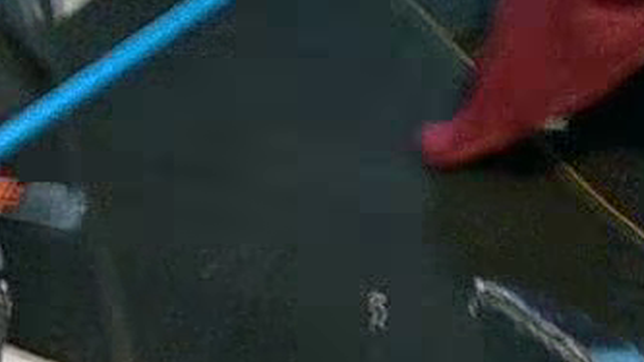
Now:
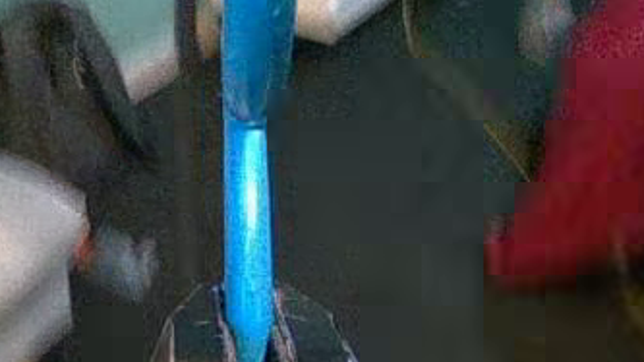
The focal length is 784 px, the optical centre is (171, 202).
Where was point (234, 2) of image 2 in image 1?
moved
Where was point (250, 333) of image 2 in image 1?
moved
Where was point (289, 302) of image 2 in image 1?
on the gripper
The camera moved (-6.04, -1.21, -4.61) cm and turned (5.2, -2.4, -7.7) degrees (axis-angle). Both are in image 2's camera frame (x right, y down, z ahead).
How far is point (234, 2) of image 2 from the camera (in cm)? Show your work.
Match in image 1: it moved, so can't triangulate
Depth ≈ 8.7 cm
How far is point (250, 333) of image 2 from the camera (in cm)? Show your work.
Match in image 1: it moved, so can't triangulate
Depth ≈ 8.8 cm
